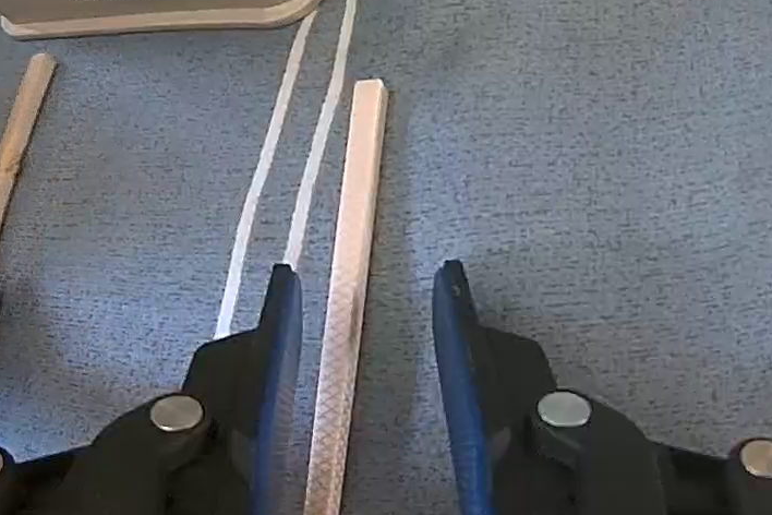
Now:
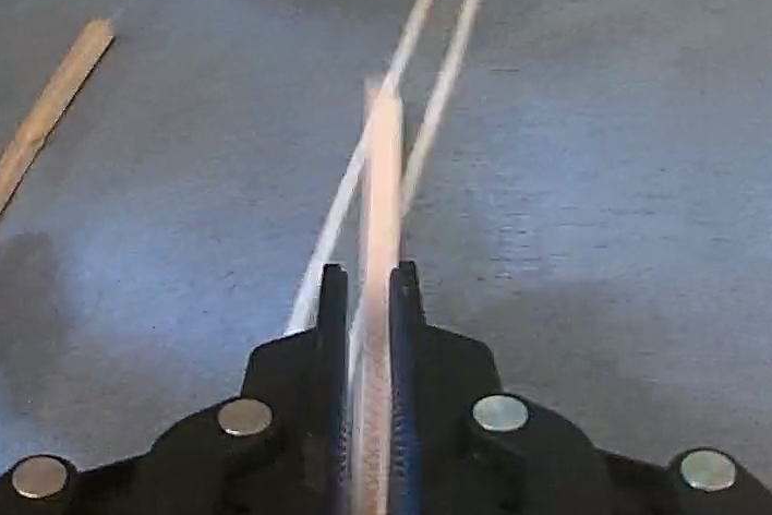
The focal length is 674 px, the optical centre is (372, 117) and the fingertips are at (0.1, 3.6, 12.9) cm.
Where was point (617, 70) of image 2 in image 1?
[500, 66]
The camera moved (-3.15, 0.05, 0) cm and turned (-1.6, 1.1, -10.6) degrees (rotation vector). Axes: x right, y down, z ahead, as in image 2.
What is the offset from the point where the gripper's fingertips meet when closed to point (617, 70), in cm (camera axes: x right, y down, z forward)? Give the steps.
In image 1: (500, 66)
Lens distortion: too large to triangulate
Depth by eye ≈ 15.6 cm
Right of the camera ≈ 6.0 cm
Down from the camera ≈ -1.1 cm
From the fingertips = (right, down, depth) − fingertips = (6.0, -1.1, 15.6) − (0.1, 3.6, 12.9) = (5.9, -4.7, 2.7) cm
Between the fingers? no
